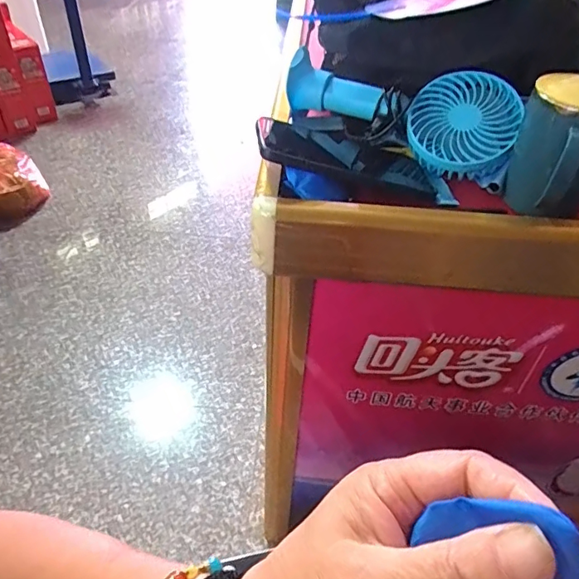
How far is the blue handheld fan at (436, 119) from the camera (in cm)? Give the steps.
Edges: (286, 91), (523, 121)
Real size ≈ 23.6 cm
Apparent size = √((523 − 286)² + (121 − 91)²) = 239 px
Focal length ≈ 500 px
Distance = focal length × real size / apparent size = 500 × 23.6 / 239 = 49.4 cm
